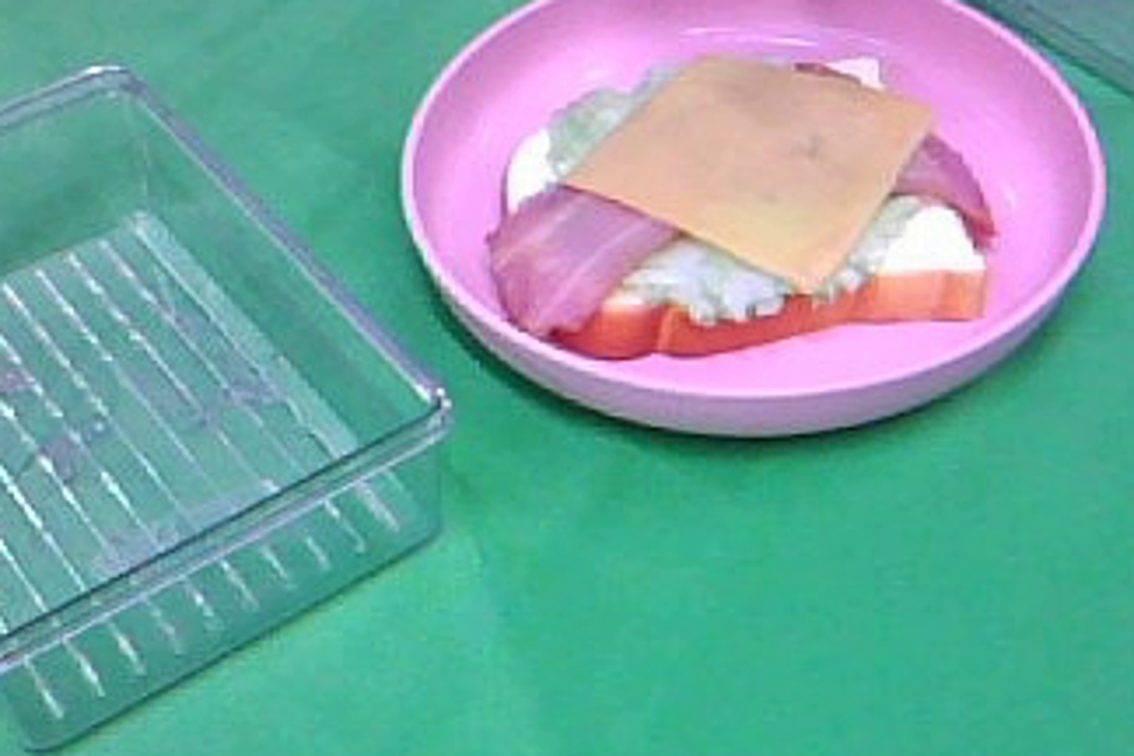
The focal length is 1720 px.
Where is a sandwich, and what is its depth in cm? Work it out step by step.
Position in the image: (729, 201)
Opposite edges: (491, 234), (966, 171)
Size in the image = √((966 − 491)² + (234 − 171)²) = 479 px
True size ≈ 14.5 cm
Distance = focal length × true size / size in the image = 1720 × 14.5 / 479 = 52.1 cm
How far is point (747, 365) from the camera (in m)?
0.500
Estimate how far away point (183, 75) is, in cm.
61.3
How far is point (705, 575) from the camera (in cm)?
46.0
